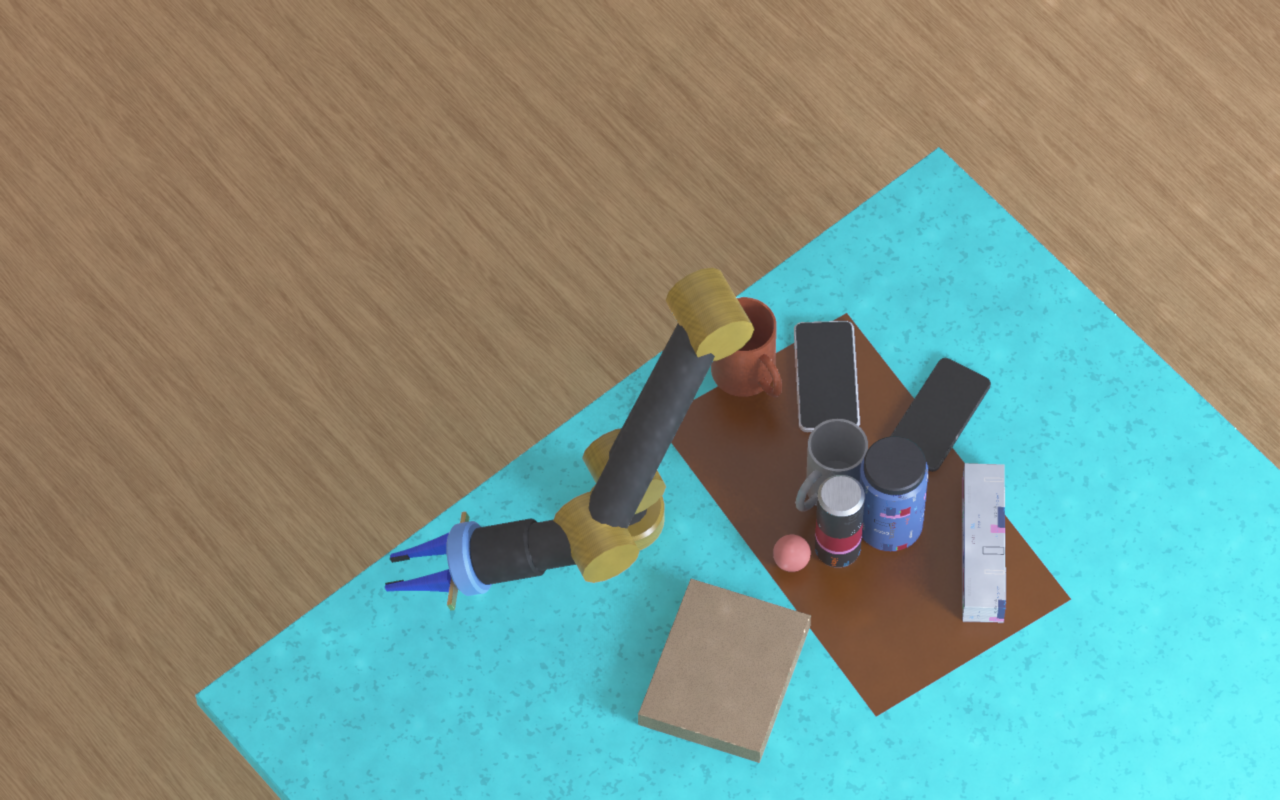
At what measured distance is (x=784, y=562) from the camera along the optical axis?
487.6 cm

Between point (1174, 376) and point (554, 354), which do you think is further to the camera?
point (554, 354)

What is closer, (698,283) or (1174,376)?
(698,283)

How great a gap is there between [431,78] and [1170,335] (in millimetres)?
1094

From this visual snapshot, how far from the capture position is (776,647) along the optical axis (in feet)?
15.827

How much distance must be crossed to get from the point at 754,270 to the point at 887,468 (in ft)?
3.434

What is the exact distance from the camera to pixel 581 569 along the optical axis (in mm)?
4660

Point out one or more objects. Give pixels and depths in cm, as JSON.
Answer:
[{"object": "phone", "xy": [942, 409], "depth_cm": 500.0}]

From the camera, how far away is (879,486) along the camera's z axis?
479.2 cm

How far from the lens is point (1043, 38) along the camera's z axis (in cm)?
599.3

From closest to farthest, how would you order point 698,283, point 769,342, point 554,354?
point 698,283 → point 769,342 → point 554,354

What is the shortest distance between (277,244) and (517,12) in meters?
0.502

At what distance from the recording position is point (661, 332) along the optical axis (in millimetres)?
5762

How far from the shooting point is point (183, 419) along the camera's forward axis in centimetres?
570.3

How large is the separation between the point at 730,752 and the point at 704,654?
117 millimetres

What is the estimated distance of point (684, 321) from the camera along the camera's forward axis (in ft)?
15.121

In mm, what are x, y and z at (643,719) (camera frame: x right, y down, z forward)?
(4, 359, 4793)

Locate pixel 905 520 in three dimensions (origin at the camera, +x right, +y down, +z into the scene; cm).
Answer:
(30.2, 13.7, 485.0)
